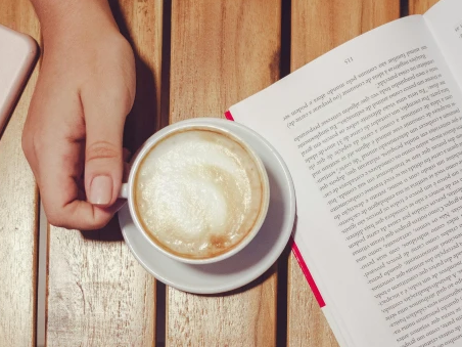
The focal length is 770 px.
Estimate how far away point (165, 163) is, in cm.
44.3
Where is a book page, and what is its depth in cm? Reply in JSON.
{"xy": [402, 212], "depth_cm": 50.6}
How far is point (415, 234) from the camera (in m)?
0.506
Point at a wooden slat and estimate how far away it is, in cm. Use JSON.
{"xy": [212, 86], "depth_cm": 50.6}
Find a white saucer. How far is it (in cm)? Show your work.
Position in the image: (241, 260)
Edges: (162, 280), (294, 186)
Span in pixels = sqrt((294 - 162)^2 + (280 - 186)^2) = 162 px
True span ≈ 10.2 cm
Depth = focal length * true span / span in pixels = 770 * 10.2 / 162 = 48.5 cm
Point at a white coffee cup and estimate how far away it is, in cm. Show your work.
Position in the image: (213, 192)
Edges: (143, 145), (261, 224)
Span in pixels = sqrt((261 - 143)^2 + (224 - 145)^2) = 142 px
True span ≈ 8.1 cm
Depth = focal length * true span / span in pixels = 770 * 8.1 / 142 = 43.9 cm
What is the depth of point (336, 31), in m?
0.510
